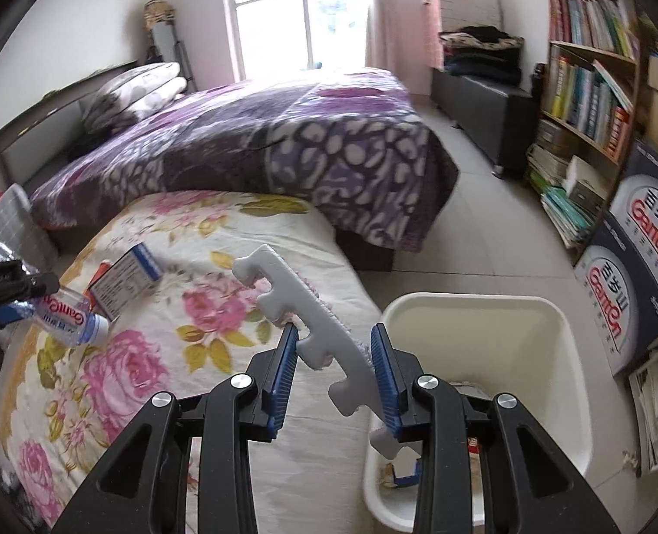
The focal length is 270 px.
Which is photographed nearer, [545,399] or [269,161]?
[545,399]

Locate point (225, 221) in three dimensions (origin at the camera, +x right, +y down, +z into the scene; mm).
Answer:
(-153, -68, 374)

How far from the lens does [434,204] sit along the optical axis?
0.47m

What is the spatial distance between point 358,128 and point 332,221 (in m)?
0.17

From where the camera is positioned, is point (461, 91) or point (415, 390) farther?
point (461, 91)

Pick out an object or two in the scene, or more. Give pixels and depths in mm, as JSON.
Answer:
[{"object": "blue-edged box", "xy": [127, 278], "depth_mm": 272}, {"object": "purple quilt", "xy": [271, 148], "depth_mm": 430}, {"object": "white notched foam strip", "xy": [310, 322], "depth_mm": 113}, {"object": "white trash bin", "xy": [553, 330], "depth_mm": 219}]

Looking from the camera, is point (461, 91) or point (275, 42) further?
point (275, 42)

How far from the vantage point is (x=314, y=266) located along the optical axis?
1.053ft

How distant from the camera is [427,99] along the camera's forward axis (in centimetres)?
185.7

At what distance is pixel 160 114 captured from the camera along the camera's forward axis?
3.616 feet

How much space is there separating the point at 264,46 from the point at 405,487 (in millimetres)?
2899

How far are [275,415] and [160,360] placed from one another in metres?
0.23

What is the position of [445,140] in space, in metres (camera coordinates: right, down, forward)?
(0.628, -0.688, 1.243)

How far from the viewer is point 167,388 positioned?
0.21 m

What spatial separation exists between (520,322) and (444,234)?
0.50m

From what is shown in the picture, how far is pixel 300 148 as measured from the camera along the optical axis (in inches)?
16.63

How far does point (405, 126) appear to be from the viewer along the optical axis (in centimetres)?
40.0

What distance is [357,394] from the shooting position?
10.1cm
